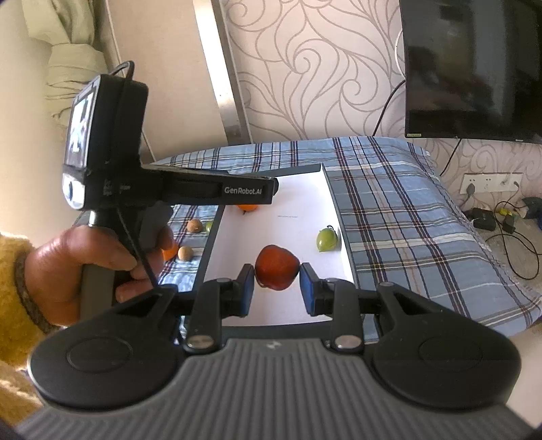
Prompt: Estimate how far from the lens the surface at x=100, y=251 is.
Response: Approx. 116mm.

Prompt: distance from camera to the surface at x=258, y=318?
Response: Approx. 257mm.

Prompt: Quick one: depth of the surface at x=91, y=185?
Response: Approx. 101mm.

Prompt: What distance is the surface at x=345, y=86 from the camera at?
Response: Approx. 622mm.

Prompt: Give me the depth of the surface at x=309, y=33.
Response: Approx. 543mm.

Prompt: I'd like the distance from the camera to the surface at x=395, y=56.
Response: Approx. 540mm.

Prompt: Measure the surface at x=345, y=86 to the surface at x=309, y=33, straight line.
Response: Approx. 180mm.

